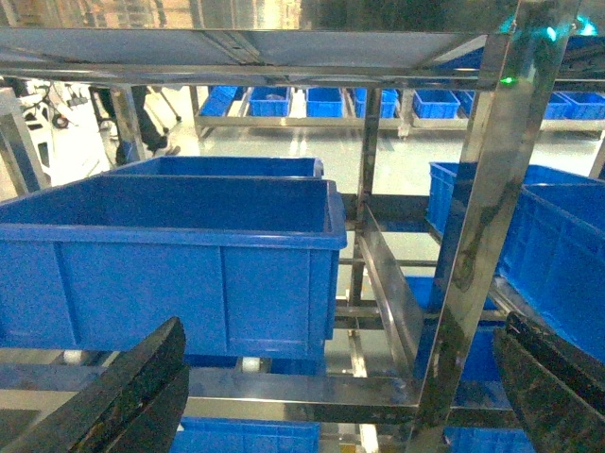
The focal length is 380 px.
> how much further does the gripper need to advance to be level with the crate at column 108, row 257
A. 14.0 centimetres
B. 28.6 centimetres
B
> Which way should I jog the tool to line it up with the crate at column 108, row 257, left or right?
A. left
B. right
A
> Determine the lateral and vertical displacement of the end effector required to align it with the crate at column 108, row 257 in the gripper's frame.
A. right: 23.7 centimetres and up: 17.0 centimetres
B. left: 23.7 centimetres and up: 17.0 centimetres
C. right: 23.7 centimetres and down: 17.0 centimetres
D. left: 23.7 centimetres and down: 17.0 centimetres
D
